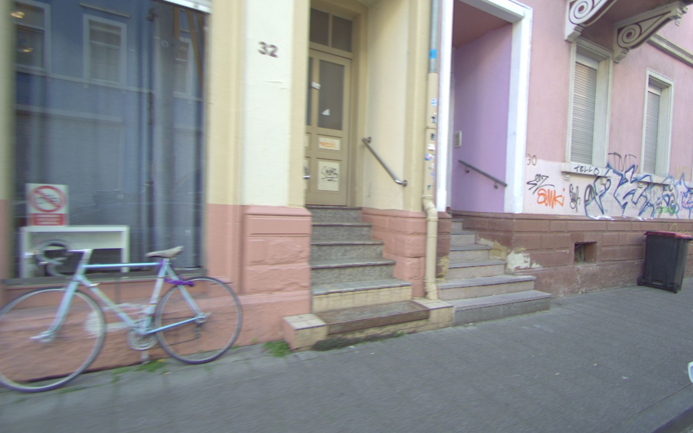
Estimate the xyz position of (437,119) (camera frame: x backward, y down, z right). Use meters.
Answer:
(-4.53, -1.13, 1.09)

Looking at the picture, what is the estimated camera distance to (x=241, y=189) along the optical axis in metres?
3.37

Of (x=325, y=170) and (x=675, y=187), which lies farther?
(x=675, y=187)

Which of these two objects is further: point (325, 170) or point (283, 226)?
point (325, 170)

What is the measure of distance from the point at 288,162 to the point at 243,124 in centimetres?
52

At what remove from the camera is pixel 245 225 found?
133 inches

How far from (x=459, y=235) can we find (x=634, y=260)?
4.05m

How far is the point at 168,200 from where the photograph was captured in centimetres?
375

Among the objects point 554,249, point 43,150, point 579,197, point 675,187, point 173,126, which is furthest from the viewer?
point 675,187

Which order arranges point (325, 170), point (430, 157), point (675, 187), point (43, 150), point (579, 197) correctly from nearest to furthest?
point (43, 150), point (430, 157), point (325, 170), point (579, 197), point (675, 187)

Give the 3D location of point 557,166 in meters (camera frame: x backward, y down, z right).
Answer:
(-5.92, -0.77, 3.33)

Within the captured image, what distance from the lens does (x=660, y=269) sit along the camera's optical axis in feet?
22.4

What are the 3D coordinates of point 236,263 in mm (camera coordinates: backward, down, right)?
(-3371, 407, -993)

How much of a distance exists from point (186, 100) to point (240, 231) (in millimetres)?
1448

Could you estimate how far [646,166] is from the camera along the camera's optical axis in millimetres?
7991

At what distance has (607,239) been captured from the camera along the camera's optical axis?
264 inches

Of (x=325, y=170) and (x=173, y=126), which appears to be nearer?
(x=173, y=126)

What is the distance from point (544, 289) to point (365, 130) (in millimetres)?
3618

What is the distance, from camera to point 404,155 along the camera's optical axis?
443 centimetres

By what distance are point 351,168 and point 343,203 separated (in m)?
0.49

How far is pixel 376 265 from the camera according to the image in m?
4.40

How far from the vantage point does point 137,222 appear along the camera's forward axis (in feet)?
11.7

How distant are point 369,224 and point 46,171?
343 centimetres
